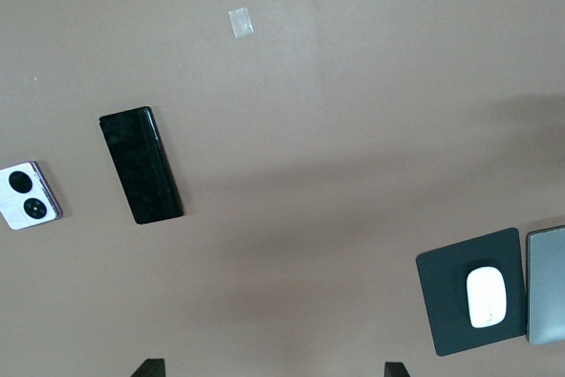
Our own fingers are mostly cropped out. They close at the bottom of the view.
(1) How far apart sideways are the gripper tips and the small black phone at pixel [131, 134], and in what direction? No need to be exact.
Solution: Left 22 centimetres.
